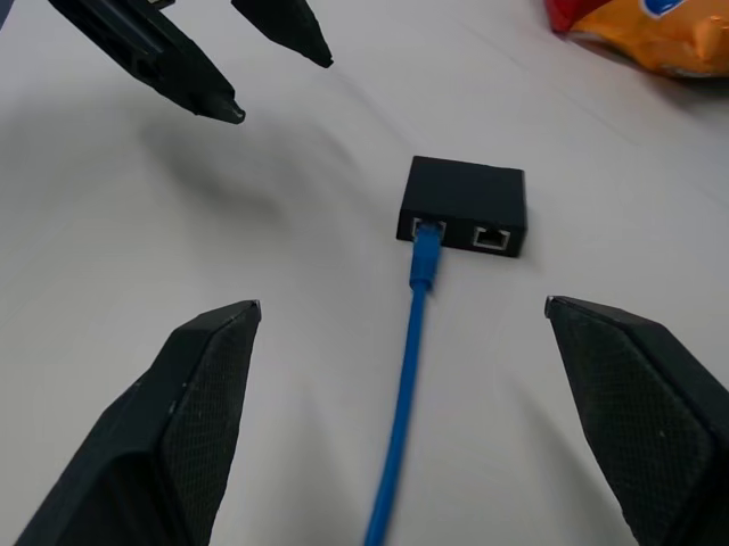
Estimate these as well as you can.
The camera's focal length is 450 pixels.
The surface at (109,420) lies at roughly 6.0 centimetres from the camera.
The camera sees the surface at (363,423) at a depth of 14.2 centimetres.
Of the surface at (583,60) and the surface at (645,403), the one nearer the lens is the surface at (645,403).
From the surface at (509,240) to the surface at (645,403) it is 12.9 centimetres.
